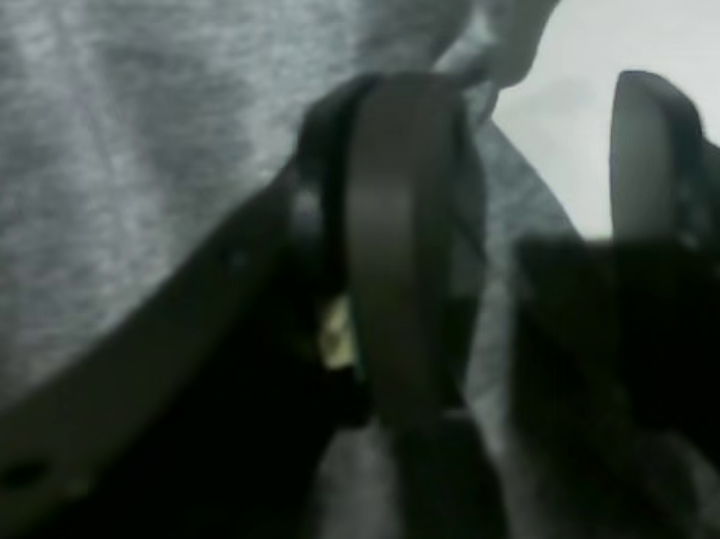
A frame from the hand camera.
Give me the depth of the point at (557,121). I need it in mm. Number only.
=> 139
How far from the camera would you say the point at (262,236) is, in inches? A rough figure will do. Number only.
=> 4
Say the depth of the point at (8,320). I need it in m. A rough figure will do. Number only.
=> 0.16
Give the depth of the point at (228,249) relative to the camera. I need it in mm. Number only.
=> 89
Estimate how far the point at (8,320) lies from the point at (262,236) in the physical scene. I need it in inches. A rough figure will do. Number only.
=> 3
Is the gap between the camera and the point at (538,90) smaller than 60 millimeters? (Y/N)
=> N.
